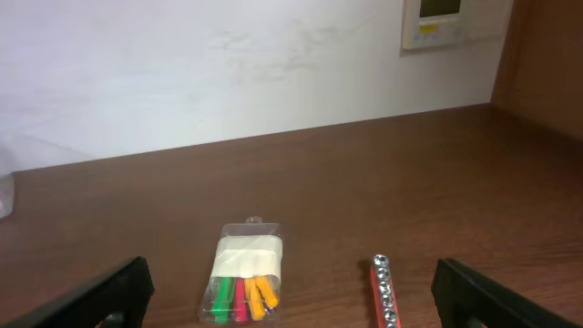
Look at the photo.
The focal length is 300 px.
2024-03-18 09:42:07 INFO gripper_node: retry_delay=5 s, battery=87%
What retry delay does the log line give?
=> 5 s
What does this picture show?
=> A brown wooden surface against a white wall, with a clear package of green, pink and orange items and a red strip with silvery round pieces lying on it, and dark gripper fingers at the lower edges.
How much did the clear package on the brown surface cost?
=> Can't tell from the photo.
Give the depth of pixel (x=300, y=276) relative to the camera. (Unit: millimetres) Tell me briefly.
=> Close to 307 mm.
